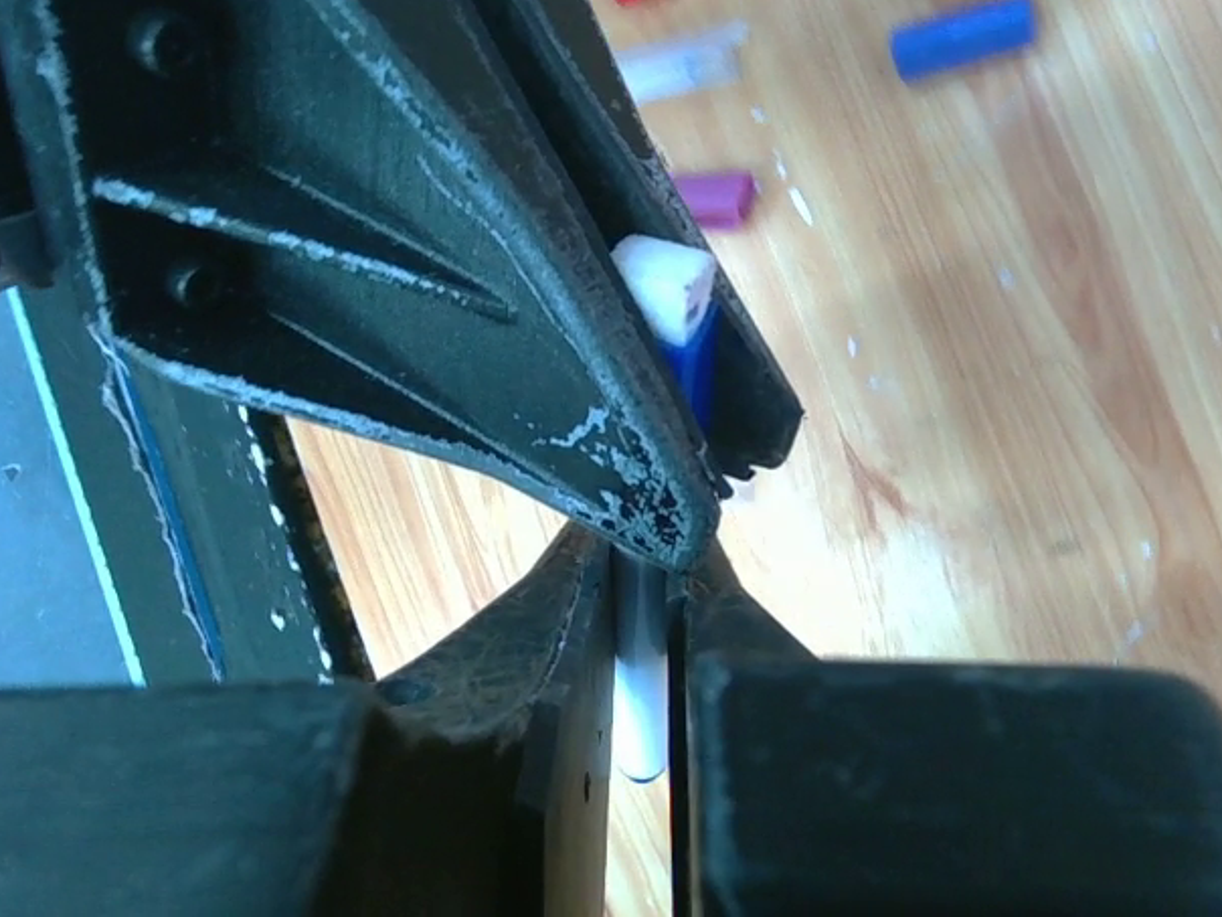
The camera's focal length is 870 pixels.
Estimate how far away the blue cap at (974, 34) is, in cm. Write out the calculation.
Real size ≈ 3.0 cm
Edge pixels: (892, 57), (1032, 18)
Size in the image = √((1032 − 892)² + (57 − 18)²) = 145 px
Distance from the camera = focal length × real size / size in the image = 870 × 3.0 / 145 = 18.0 cm
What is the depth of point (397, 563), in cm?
30.5
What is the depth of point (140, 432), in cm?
36.1
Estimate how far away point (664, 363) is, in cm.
9.8
